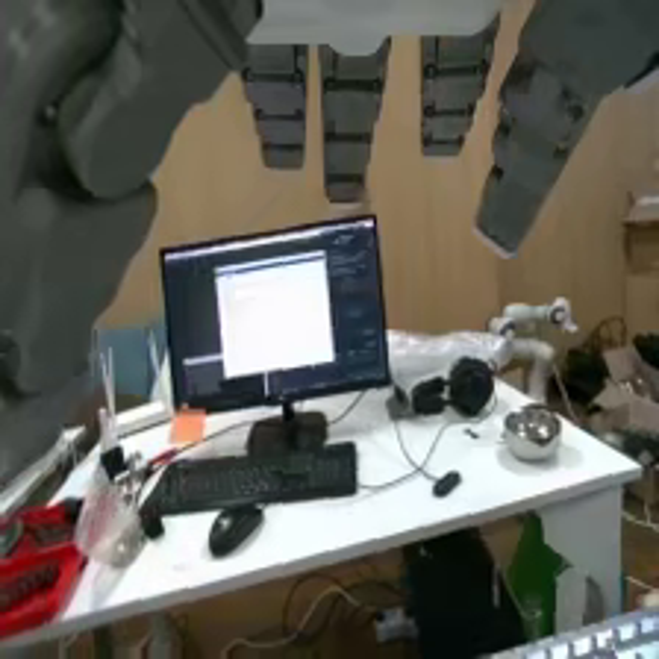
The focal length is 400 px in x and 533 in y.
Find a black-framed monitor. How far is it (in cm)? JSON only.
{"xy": [280, 316], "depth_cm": 101.0}
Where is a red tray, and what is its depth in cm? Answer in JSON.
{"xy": [45, 581], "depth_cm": 64.0}
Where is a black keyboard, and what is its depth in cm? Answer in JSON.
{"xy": [257, 478], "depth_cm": 85.7}
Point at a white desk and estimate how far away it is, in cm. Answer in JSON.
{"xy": [404, 507], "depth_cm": 73.1}
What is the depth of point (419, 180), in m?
2.586
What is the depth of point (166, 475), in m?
0.920
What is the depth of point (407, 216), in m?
2.602
